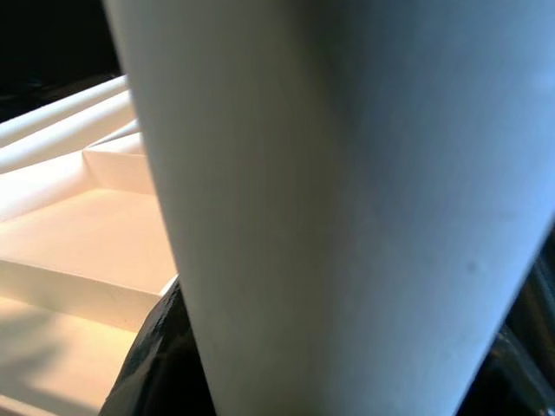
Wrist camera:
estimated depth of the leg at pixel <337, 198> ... 47mm
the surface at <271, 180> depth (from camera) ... 48mm
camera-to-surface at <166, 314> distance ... 64mm
